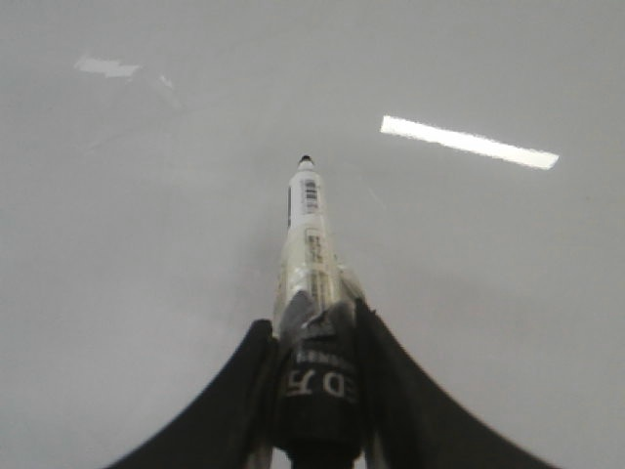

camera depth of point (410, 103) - 9.4 inches
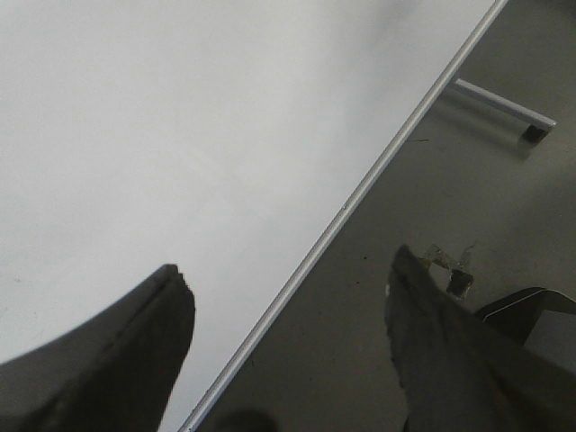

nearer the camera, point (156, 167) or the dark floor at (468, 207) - point (156, 167)
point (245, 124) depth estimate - 16.0 inches
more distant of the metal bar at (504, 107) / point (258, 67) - the metal bar at (504, 107)
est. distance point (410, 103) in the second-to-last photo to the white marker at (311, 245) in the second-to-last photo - 5.5 inches
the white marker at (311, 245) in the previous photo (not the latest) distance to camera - 4.9 inches
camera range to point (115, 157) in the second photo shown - 13.6 inches
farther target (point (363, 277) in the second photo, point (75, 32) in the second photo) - point (363, 277) in the second photo
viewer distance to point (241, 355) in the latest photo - 18.2 inches
